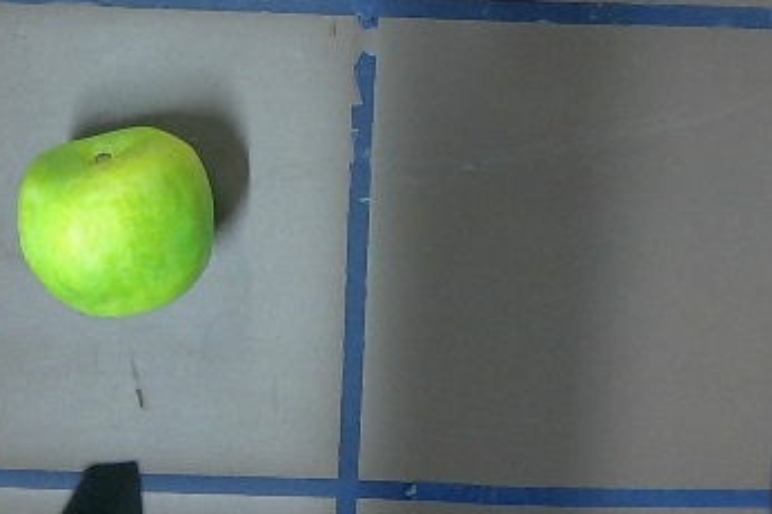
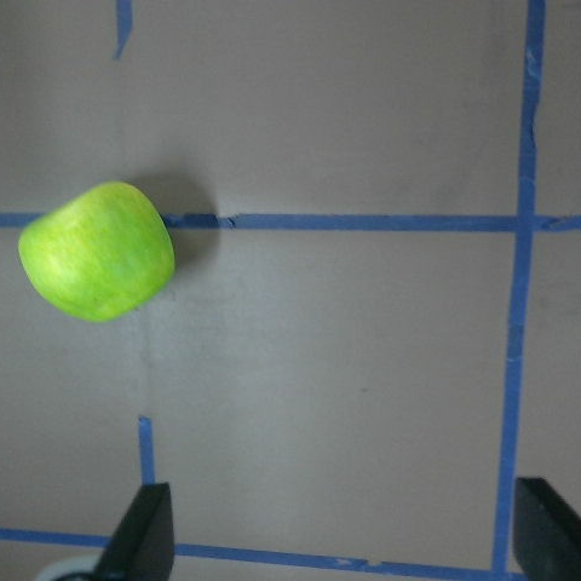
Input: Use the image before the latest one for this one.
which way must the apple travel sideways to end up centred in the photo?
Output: right
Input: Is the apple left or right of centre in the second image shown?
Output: left
